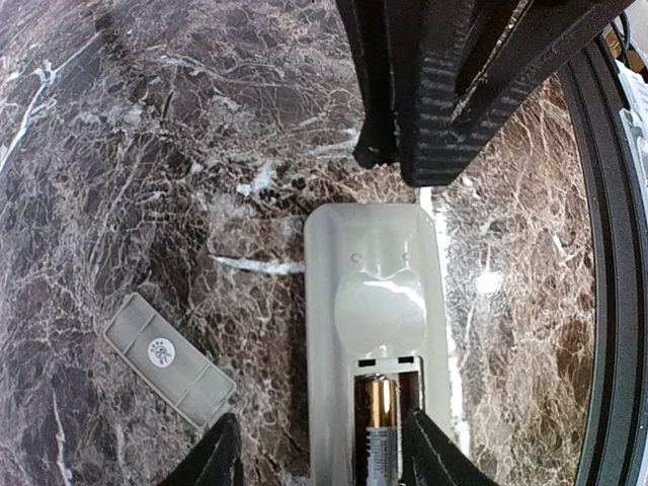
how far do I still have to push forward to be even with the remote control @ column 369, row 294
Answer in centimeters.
approx. 3 centimeters
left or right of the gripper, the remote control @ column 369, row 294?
right
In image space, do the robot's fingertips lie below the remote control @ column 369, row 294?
yes
